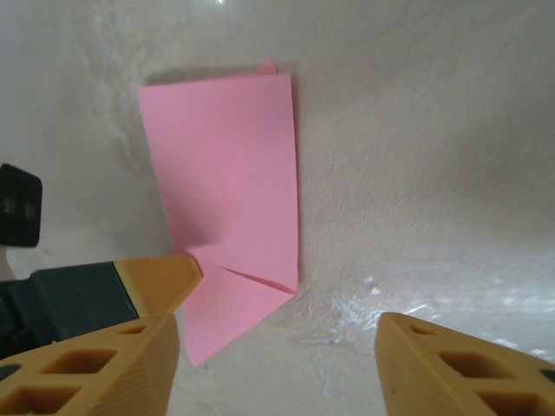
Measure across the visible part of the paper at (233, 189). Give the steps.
True size ~ 13.3 cm
Edge pixels: (212, 80), (259, 321)
Apparent size = sqrt((259 - 212)**2 + (321 - 80)**2) = 246 px
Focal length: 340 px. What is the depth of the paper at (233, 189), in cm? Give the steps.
Depth = focal length * true size / apparent size = 340 * 13.3 / 246 = 18.4 cm
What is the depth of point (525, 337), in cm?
11.8
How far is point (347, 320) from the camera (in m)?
0.16
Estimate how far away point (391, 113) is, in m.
0.12
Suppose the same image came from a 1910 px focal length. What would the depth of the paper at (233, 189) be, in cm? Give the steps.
Depth = focal length * true size / apparent size = 1910 * 13.3 / 246 = 103.3 cm
